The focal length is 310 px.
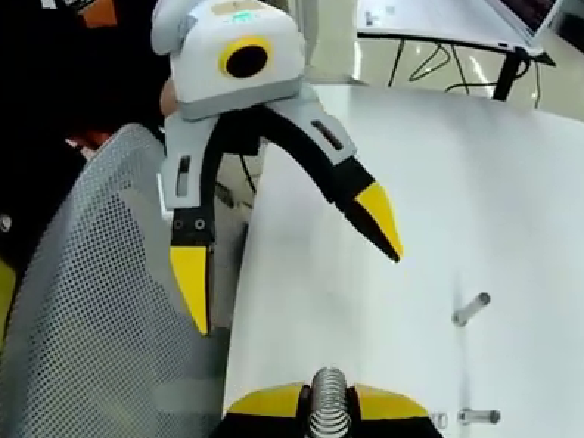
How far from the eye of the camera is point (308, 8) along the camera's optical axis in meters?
1.968

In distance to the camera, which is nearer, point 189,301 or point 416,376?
point 189,301

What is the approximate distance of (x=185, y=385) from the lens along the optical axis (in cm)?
25.4

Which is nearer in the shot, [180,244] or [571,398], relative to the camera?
[180,244]

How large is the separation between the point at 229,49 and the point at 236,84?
1.08 inches

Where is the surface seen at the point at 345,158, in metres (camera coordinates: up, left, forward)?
(0.038, -0.033, 0.189)

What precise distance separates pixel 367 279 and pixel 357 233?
0.173 feet

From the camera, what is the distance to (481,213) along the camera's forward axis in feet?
1.045

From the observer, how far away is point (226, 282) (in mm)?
315

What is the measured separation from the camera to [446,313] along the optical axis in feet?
0.856

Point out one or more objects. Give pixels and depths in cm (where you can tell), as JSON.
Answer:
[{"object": "mesh chair", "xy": [89, 332]}, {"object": "spring", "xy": [331, 425], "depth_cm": 8.7}]

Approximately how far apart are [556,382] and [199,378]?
1.202 feet

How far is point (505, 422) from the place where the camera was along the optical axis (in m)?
0.189

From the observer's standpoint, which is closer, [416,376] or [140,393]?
[140,393]

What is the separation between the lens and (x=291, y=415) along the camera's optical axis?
80 millimetres

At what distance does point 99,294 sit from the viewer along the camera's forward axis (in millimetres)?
205

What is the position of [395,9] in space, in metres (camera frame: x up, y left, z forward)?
(0.315, -0.142, 0.368)

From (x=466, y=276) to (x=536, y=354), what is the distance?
0.377 ft
